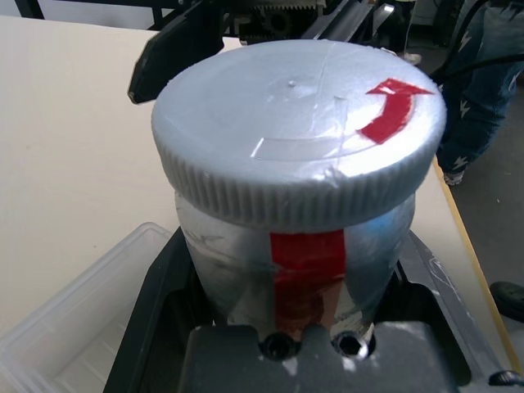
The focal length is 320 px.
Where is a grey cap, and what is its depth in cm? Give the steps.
Pixel: (299, 132)
Opposite edges: (155, 142), (443, 129)
Apparent size = sqrt((443 - 155)**2 + (142 - 129)**2) = 288 px
Physical size ~ 5.5 cm
Depth = focal length * physical size / apparent size = 320 * 5.5 / 288 = 6.1 cm
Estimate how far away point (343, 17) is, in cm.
14.8
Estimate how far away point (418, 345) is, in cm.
6.0
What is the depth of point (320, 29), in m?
0.142
